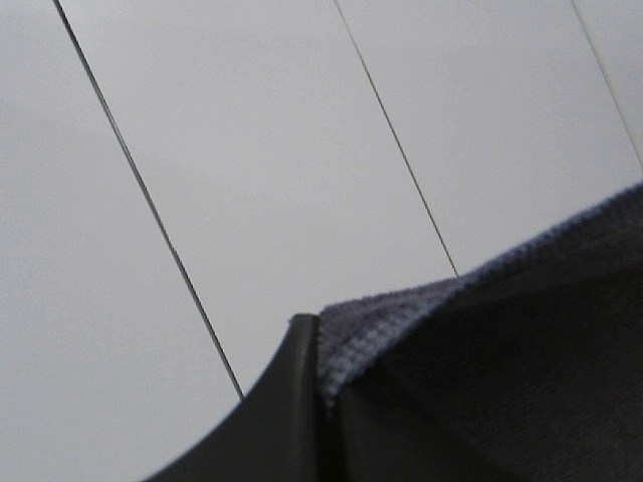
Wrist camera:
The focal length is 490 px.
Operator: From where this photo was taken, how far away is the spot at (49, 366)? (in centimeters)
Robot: 64.2 centimeters.
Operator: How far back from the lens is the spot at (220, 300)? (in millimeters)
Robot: 705 millimeters.
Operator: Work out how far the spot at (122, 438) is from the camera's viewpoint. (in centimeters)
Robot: 66.2 centimeters.
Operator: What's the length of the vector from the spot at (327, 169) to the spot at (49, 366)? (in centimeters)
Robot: 45.8 centimeters.
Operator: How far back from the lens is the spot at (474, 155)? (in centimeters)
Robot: 83.0 centimeters.
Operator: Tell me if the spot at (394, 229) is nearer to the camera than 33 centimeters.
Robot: No.
